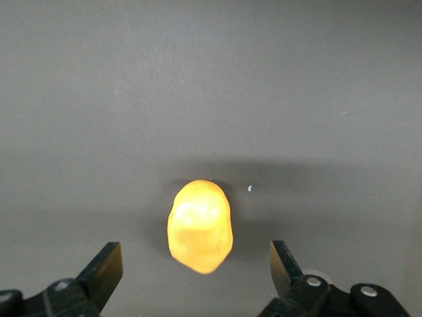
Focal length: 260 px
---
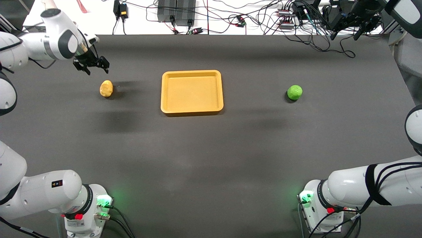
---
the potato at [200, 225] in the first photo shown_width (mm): 60
